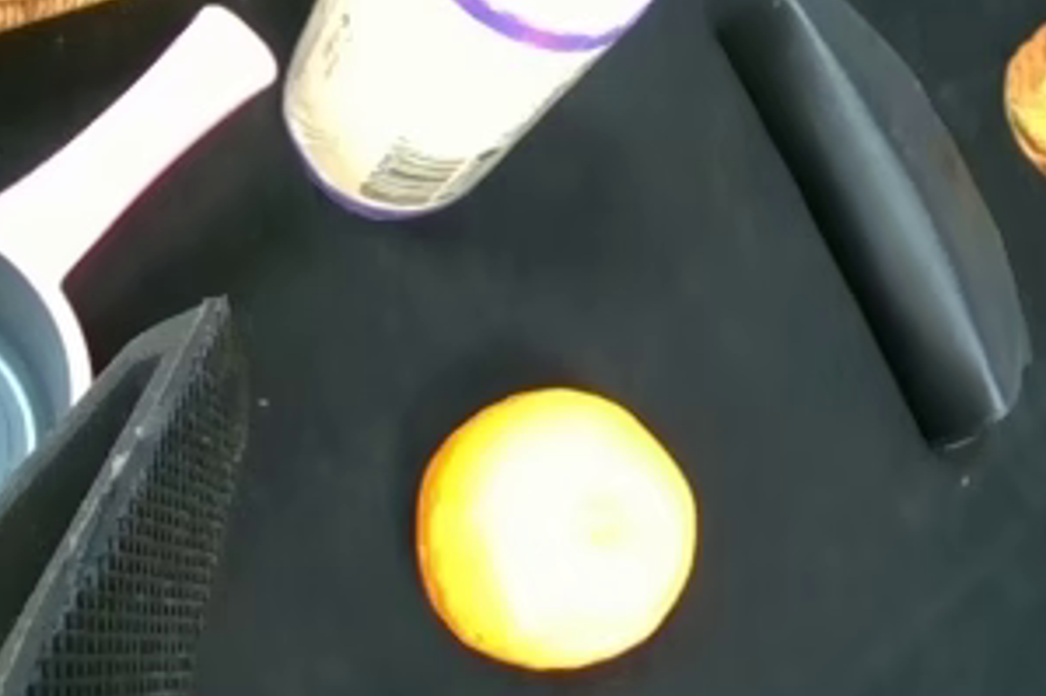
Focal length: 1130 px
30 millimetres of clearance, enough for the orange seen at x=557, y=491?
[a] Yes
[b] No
b
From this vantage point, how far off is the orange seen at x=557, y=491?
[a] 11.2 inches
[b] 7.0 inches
a
